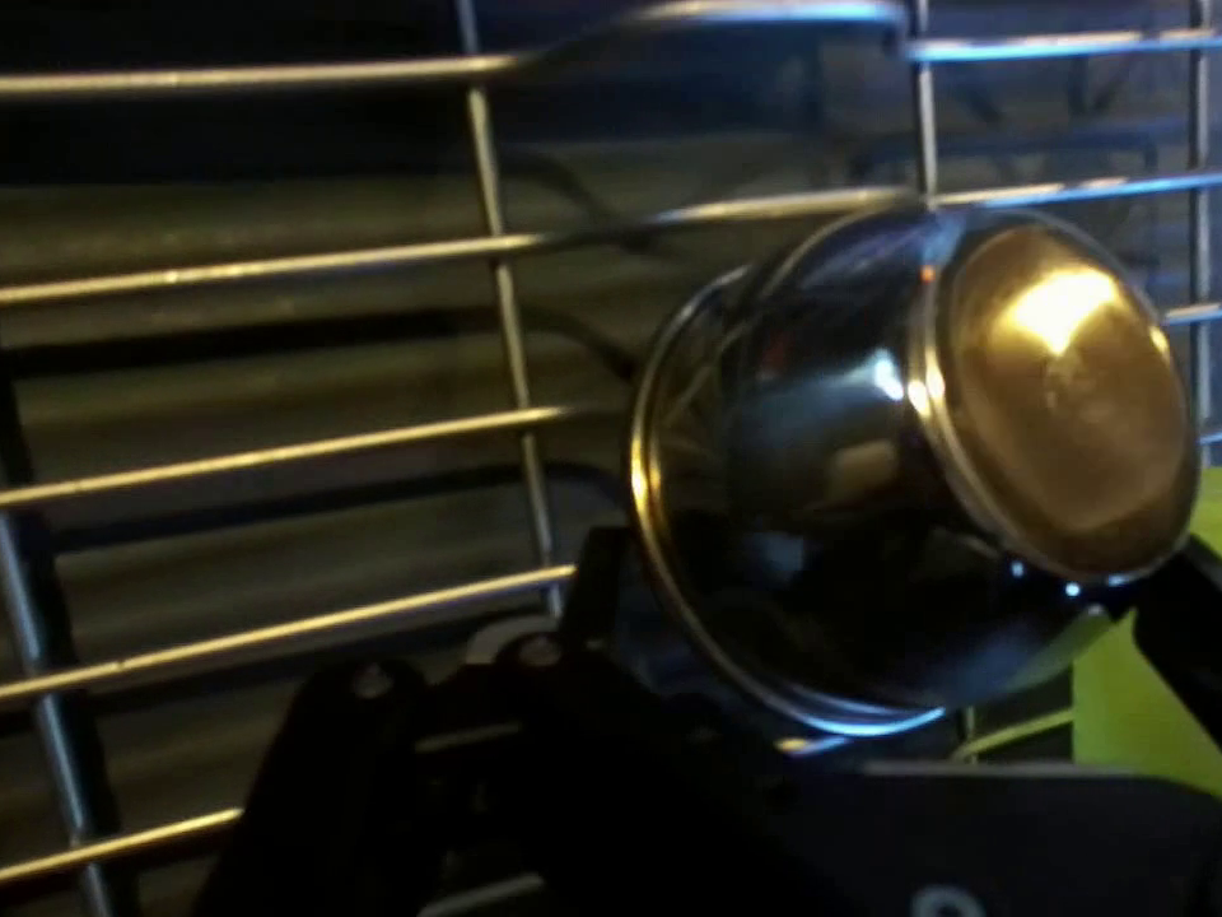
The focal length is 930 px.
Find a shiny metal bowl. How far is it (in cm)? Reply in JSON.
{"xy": [913, 443], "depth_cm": 11.7}
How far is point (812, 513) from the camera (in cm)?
12.5
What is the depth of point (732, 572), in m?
0.135
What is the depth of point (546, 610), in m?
0.195
